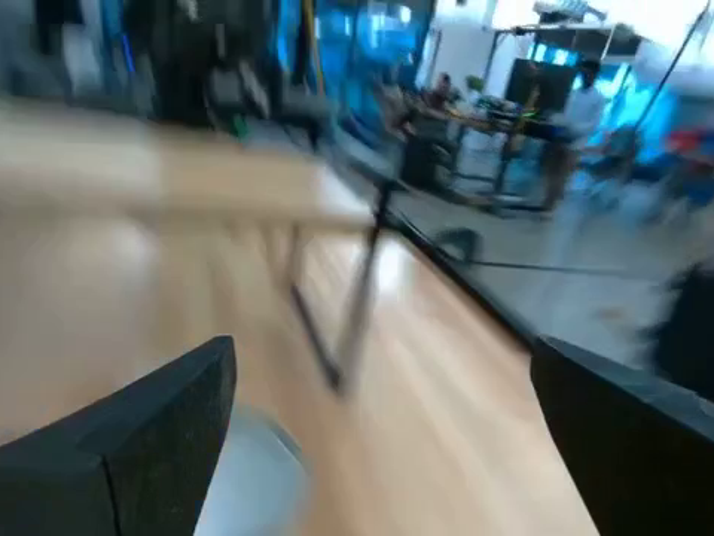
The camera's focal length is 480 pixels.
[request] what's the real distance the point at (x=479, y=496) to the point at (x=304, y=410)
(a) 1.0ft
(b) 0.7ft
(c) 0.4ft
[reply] c
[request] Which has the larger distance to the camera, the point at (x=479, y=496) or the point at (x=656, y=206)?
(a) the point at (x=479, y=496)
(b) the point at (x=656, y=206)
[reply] b
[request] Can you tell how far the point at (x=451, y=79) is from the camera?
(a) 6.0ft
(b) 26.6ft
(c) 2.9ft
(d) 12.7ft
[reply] d
